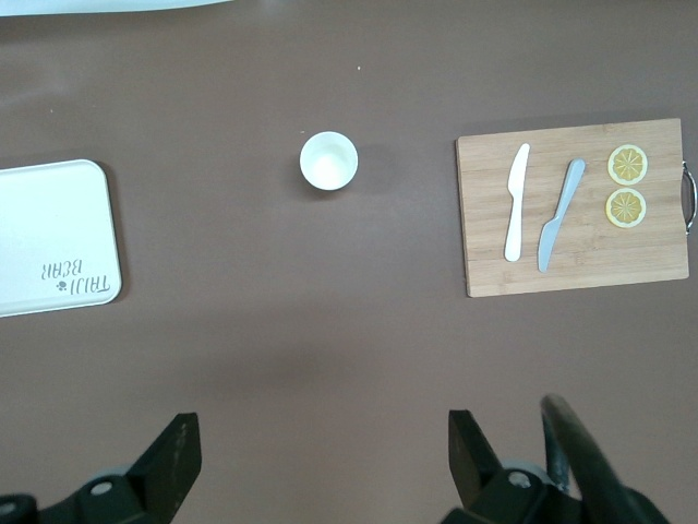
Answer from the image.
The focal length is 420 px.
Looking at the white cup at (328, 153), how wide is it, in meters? About 0.078 meters.
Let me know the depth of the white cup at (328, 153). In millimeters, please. About 599 millimeters.
